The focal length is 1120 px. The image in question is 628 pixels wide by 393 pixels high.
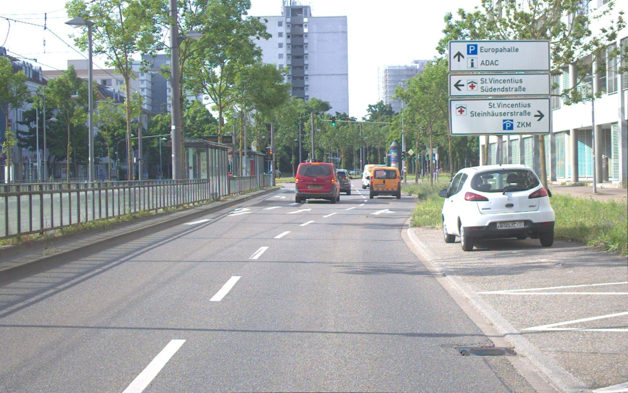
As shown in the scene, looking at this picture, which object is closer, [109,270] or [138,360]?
[138,360]

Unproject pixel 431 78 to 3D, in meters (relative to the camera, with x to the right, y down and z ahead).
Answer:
(6.12, -5.76, 57.08)

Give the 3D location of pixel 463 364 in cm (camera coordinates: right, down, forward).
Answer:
(124, 140, 917)

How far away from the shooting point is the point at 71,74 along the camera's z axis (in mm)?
70409

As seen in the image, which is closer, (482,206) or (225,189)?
(482,206)

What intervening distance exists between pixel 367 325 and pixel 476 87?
19499mm

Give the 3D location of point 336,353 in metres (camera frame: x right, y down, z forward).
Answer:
(0.21, 1.37, 9.62)

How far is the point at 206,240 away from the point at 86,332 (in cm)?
1284

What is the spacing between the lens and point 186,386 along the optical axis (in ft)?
26.4

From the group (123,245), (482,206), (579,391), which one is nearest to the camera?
(579,391)

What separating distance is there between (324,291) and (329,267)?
3.28 meters

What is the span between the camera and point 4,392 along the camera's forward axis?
775cm

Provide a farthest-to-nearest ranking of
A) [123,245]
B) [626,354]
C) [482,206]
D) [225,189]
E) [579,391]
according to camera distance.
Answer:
[225,189] > [123,245] > [482,206] > [626,354] > [579,391]

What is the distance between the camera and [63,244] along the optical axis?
1980cm

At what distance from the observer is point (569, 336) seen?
34.0ft

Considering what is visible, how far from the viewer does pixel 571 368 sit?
880 centimetres

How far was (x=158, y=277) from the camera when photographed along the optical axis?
51.6ft

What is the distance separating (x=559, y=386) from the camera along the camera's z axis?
321 inches

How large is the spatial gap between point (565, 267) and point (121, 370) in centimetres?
938

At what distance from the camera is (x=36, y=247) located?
60.3 ft

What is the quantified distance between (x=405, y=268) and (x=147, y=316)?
6.75m

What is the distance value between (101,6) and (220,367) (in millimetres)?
23654
